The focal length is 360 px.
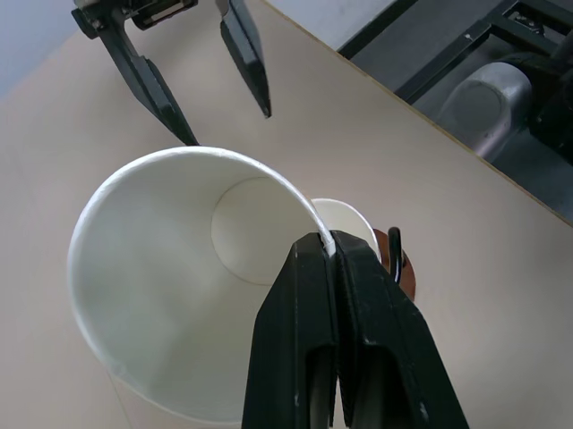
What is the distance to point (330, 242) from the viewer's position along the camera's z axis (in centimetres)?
8.3

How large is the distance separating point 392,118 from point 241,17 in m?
0.20

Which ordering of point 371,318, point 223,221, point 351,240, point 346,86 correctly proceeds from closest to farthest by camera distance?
point 371,318 → point 351,240 → point 223,221 → point 346,86

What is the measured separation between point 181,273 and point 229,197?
3.8 cm

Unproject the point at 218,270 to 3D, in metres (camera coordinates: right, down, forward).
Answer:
(-0.030, 0.024, 0.157)

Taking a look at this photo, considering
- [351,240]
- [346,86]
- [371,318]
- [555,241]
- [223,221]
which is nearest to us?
[371,318]

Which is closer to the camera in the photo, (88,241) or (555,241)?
(88,241)

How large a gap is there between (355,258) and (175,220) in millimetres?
82

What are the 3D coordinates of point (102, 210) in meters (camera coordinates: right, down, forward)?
(-0.047, -0.002, 0.090)

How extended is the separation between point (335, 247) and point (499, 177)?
266 mm

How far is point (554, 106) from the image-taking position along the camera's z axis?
354 mm

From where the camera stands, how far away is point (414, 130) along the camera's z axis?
32.3 centimetres

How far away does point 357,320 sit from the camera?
6.2cm

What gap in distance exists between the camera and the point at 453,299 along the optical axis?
274 millimetres

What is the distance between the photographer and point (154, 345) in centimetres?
10.6

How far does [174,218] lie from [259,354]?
8.4cm

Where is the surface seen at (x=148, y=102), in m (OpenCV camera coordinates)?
(-0.065, -0.053, 0.162)

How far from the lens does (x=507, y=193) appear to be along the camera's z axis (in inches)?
11.18

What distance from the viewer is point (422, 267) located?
11.31 inches

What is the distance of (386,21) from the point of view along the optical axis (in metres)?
1.17

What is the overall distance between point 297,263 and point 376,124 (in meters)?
0.29

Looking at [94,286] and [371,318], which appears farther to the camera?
[94,286]

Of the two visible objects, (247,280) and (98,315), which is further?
(247,280)
